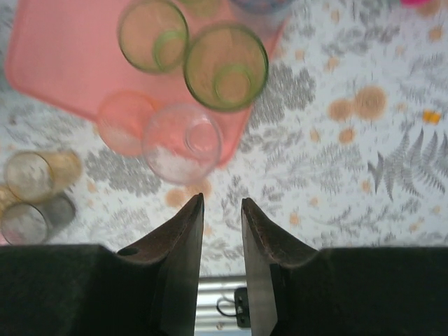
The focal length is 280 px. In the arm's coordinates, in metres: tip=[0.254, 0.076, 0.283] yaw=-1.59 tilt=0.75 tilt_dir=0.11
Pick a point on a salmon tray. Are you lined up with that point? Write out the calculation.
Salmon tray: at (56, 56)
Going straight down, the gripper lands at: (245, 156)
Error right in the image: about -0.293 m
Error up in the image: about 0.152 m
Image right, in the arm's axes = (cos(yaw), sin(yaw)) = (cos(-1.59), sin(-1.59)) = (-0.019, -1.000)
Image up, in the arm's axes = (-sin(yaw), cos(yaw)) = (1.000, -0.019)
Move = error right * image right + error up * image up = -0.293 * (-0.019, -1.000) + 0.152 * (1.000, -0.019) = (0.158, 0.290) m
Target = tip + move = (0.254, 0.076) + (0.158, 0.290) = (0.412, 0.366) m
Length of the move = sqrt(0.158^2 + 0.290^2) = 0.330 m
Lined up (within 0.02 m)? 0.330 >= 0.02, so no
